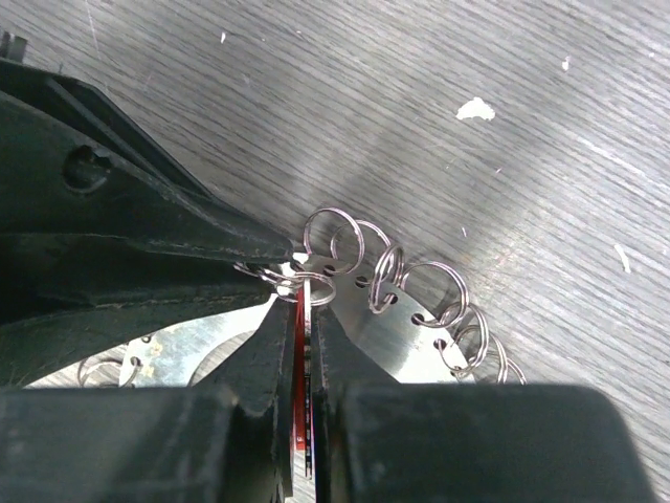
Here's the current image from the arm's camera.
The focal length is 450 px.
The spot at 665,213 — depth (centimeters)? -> 13.8 centimeters.
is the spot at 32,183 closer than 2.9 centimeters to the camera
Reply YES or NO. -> NO.
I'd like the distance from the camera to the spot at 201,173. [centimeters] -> 15.4 centimeters.
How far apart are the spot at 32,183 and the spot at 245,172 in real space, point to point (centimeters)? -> 8.8 centimeters.
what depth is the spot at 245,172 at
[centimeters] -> 15.2 centimeters.
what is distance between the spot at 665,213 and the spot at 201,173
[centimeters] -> 14.5 centimeters.
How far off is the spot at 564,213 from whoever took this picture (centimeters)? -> 14.1 centimeters.
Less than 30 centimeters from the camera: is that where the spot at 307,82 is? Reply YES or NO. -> YES.
